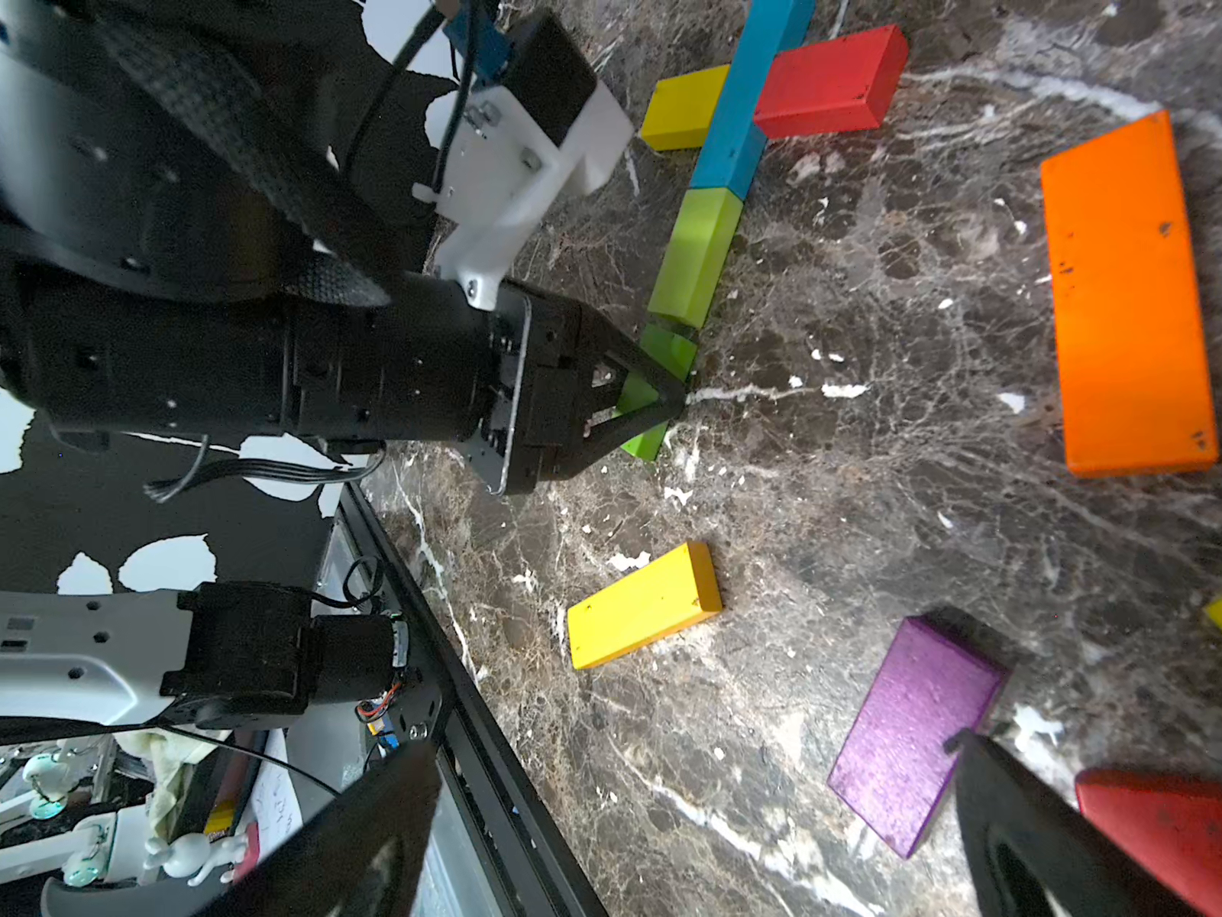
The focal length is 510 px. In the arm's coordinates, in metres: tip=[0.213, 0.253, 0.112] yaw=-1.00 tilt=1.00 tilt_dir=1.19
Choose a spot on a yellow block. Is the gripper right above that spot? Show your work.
Yellow block: at (654, 603)
Going straight down, the gripper lands at: (881, 715)
Gap right in the image ≈ -0.099 m
Gap up in the image ≈ 0.034 m
Image right, in the arm's axes = (cos(yaw), sin(yaw)) = (cos(-1.00), sin(-1.00)) = (0.540, -0.841)
Image up, in the arm's axes = (-sin(yaw), cos(yaw)) = (0.841, 0.540)
Move = gap right × image right + gap up × image up = -0.099 × (0.540, -0.841) + 0.034 × (0.841, 0.540) = (-0.025, 0.102) m
Goal = tip + move = (0.213, 0.253) + (-0.025, 0.102) = (0.188, 0.355) m
Length of the move = √((-0.025)² + 0.102²) = 0.105 m
Lined up (within 0.02 m)? 0.105 ≥ 0.02, so no
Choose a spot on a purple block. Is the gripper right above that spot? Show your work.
Purple block: at (934, 689)
Going straight down, the gripper lands at: (881, 715)
Gap right in the image ≈ 0.017 m
Gap up in the image ≈ 0.008 m
Image right, in the arm's axes = (cos(yaw), sin(yaw)) = (cos(-1.00), sin(-1.00)) = (0.540, -0.841)
Image up, in the arm's axes = (-sin(yaw), cos(yaw)) = (0.841, 0.540)
Move = gap right × image right + gap up × image up = 0.017 × (0.540, -0.841) + 0.008 × (0.841, 0.540) = (0.016, -0.010) m
Goal = tip + move = (0.213, 0.253) + (0.016, -0.010) = (0.229, 0.243) m
Length of the move = √(0.016² + (-0.010)²) = 0.019 m
Lined up (within 0.02 m)? 0.019 < 0.02, so yes
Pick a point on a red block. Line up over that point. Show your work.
Red block: at (832, 81)
Going straight down, the gripper lands at: (881, 715)
Gap right in the image ≈ 0.006 m (measured in the arm's xy plane; from this camera angle, the point appears left of the landing spot)
Gap up in the image ≈ 0.226 m
Image right, in the arm's axes = (cos(yaw), sin(yaw)) = (cos(-1.00), sin(-1.00)) = (0.540, -0.841)
Image up, in the arm's axes = (-sin(yaw), cos(yaw)) = (0.841, 0.540)
Move = gap right × image right + gap up × image up = 0.006 × (0.540, -0.841) + 0.226 × (0.841, 0.540) = (0.193, 0.117) m
Goal = tip + move = (0.213, 0.253) + (0.193, 0.117) = (0.406, 0.370) m
Length of the move = √(0.193² + 0.117²) = 0.226 m
Lined up to begin with (within 0.02 m)? 0.226 ≥ 0.02, so no
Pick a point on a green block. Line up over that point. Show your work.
Green block: at (710, 212)
Going straight down, the gripper lands at: (881, 715)
Gap right in the image ≈ -0.060 m
Gap up in the image ≈ 0.205 m
Image right, in the arm's axes = (cos(yaw), sin(yaw)) = (cos(-1.00), sin(-1.00)) = (0.540, -0.841)
Image up, in the arm's axes = (-sin(yaw), cos(yaw)) = (0.841, 0.540)
Move = gap right × image right + gap up × image up = -0.060 × (0.540, -0.841) + 0.205 × (0.841, 0.540) = (0.140, 0.161) m
Goal = tip + move = (0.213, 0.253) + (0.140, 0.161) = (0.353, 0.414) m
Length of the move = √(0.140² + 0.161²) = 0.213 m
Lined up to begin with (within 0.02 m)? 0.213 ≥ 0.02, so no
